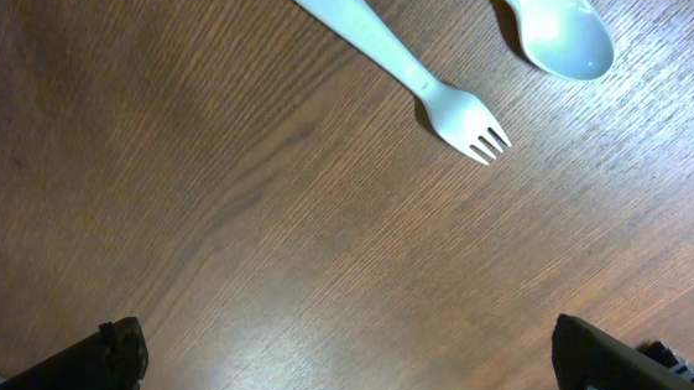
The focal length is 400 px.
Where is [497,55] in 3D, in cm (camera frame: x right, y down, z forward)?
(7.5, -6.9, 19.9)

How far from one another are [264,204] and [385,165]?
73mm

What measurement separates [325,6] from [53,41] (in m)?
0.13

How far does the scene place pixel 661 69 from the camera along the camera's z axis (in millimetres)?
209

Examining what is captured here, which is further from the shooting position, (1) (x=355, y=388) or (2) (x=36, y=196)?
(1) (x=355, y=388)

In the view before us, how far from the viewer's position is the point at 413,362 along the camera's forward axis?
0.31 metres

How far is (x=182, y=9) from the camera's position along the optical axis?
179 mm

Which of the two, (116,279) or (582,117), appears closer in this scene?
(582,117)

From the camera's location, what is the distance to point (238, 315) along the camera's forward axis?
27.3 cm

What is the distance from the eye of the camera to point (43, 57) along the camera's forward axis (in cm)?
18.5

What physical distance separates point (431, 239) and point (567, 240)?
9.0cm

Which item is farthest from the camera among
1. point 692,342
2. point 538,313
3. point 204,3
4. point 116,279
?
point 692,342

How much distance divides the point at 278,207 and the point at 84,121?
0.11 metres

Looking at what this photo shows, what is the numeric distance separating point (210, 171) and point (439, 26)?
14.0 centimetres

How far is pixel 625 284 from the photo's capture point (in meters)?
0.28

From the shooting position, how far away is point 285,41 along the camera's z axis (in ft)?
0.62

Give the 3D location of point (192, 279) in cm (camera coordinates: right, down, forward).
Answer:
(-9.9, 5.4, 25.5)

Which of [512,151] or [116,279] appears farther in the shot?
[116,279]

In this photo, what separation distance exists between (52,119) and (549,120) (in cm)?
26.1

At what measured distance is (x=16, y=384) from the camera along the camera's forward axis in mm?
65

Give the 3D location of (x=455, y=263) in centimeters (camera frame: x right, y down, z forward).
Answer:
(7.1, 4.4, 26.3)

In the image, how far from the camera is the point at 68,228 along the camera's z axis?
23.1 centimetres

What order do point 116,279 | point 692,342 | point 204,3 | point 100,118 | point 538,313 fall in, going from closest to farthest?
point 204,3 → point 100,118 → point 116,279 → point 538,313 → point 692,342
